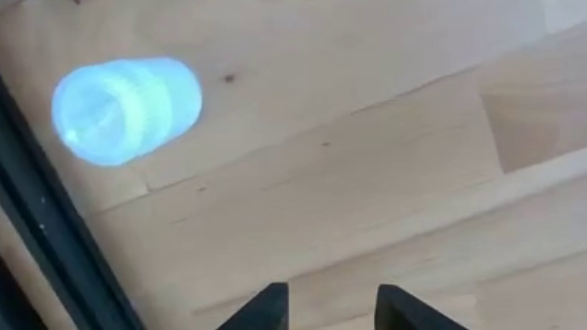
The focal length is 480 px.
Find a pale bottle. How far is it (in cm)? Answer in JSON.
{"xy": [126, 109], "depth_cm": 15.4}
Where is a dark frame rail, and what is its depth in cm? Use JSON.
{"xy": [9, 207], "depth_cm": 21.5}
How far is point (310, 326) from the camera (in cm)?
24.1
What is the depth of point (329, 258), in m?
0.226
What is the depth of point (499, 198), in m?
0.204
